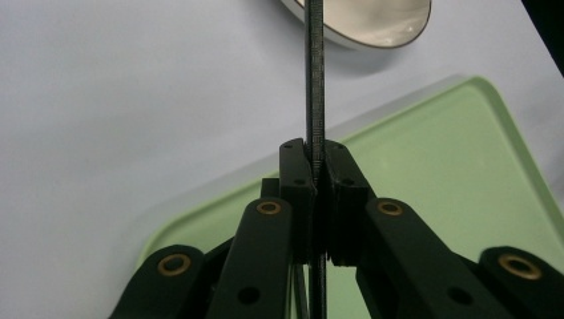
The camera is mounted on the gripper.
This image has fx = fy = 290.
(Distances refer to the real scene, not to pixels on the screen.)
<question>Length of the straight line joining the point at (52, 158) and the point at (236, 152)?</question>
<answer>94 mm or so.</answer>
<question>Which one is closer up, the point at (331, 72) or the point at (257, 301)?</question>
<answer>It looks like the point at (257, 301) is nearer.</answer>
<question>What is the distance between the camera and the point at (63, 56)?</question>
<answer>About 155 mm from the camera.</answer>
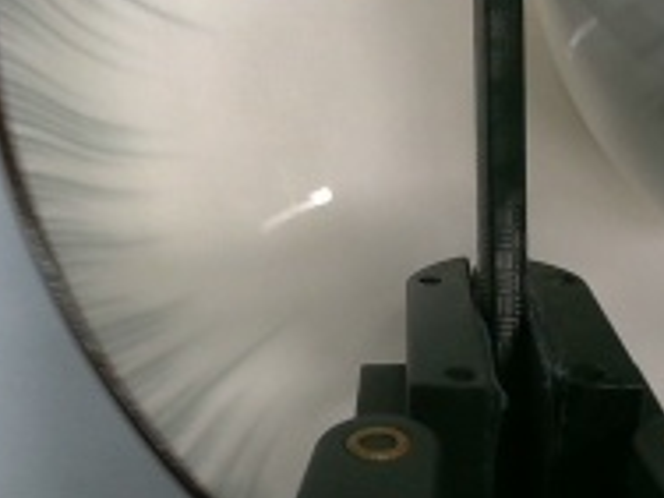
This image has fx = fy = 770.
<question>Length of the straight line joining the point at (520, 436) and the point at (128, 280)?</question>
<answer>51 mm or so.</answer>
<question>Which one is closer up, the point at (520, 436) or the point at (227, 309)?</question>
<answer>It looks like the point at (520, 436) is nearer.</answer>
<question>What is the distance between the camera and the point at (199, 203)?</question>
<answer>About 112 mm from the camera.</answer>
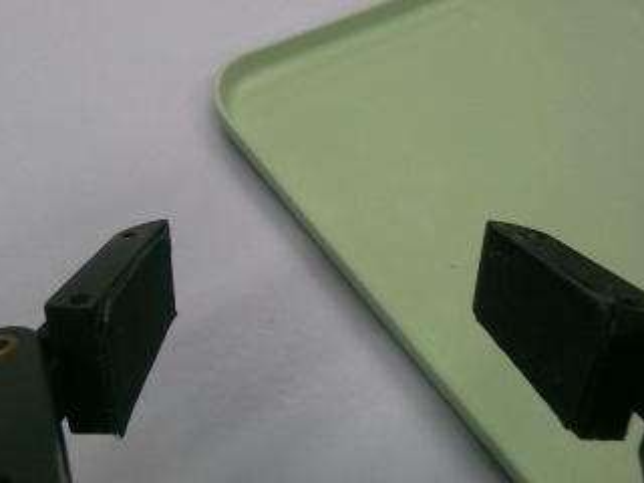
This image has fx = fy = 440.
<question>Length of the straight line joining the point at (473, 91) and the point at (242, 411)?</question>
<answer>207 mm or so.</answer>
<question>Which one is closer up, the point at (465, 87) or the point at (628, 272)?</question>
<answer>It looks like the point at (628, 272) is nearer.</answer>
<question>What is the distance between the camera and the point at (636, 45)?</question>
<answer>About 308 mm from the camera.</answer>
